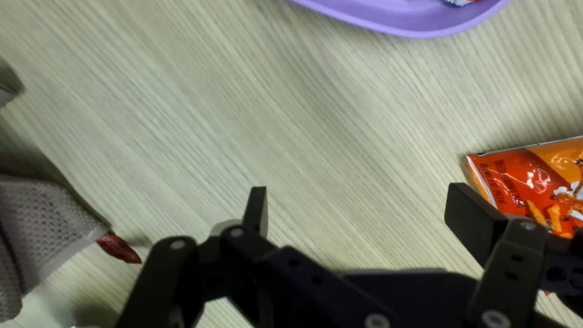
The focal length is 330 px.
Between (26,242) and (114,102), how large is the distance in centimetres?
13.4

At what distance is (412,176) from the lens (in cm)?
23.9

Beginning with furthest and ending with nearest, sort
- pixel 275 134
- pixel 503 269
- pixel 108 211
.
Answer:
pixel 108 211 > pixel 275 134 > pixel 503 269

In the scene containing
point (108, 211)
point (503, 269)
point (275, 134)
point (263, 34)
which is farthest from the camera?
point (108, 211)

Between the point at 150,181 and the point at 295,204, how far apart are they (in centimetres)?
10.7

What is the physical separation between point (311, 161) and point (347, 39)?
8.4cm

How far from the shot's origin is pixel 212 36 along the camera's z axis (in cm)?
21.0

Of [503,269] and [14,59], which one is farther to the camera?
[14,59]

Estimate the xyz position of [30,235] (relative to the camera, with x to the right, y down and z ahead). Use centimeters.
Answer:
(-20.0, 5.7, 25.2)

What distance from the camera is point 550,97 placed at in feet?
0.722

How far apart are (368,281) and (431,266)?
201 mm

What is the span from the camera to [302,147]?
0.763ft

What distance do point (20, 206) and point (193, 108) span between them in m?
0.150

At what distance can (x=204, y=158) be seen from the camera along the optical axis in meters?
0.236

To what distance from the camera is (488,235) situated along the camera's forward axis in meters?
0.123

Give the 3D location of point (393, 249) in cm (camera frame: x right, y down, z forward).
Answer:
(7.7, 7.0, 25.8)

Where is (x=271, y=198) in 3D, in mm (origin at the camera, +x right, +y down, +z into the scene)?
(-17, 28, 245)

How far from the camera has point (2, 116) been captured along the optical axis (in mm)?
228

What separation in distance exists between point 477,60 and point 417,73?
3.8cm

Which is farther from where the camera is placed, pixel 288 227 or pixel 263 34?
pixel 288 227

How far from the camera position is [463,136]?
22.9cm

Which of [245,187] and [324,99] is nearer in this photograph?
[324,99]

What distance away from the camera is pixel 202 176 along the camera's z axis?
0.240 meters
